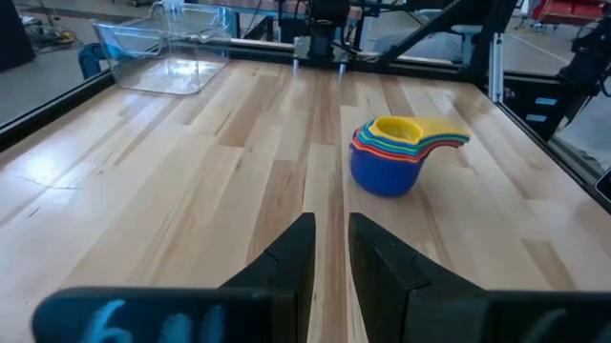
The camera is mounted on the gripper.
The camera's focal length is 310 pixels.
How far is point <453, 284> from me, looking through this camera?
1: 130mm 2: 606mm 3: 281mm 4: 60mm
4
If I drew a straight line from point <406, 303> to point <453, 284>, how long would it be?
10mm
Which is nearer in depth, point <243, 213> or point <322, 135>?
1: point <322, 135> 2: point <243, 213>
2
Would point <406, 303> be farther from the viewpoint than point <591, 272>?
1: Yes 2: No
2
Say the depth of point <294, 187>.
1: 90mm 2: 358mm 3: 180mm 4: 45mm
2
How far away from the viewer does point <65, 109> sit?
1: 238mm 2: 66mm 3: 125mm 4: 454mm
4
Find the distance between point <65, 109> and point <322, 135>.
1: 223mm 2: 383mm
2
